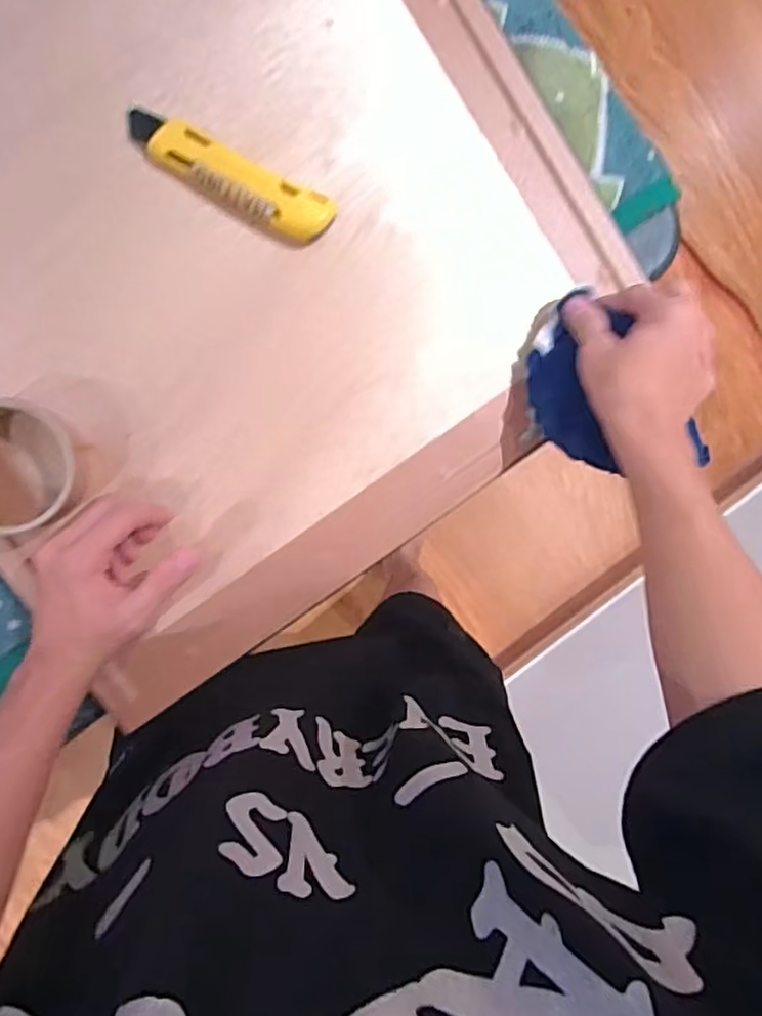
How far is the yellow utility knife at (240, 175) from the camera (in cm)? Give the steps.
Edge pixels: (127, 123), (330, 228)
Actual size across the view ≈ 15.5 cm
Size in the image = sqrt((330 - 127)^2 + (228 - 123)^2) = 229 px
Focal length ≈ 660 px
Distance = focal length * actual size / size in the image = 660 * 15.5 / 229 = 44.7 cm
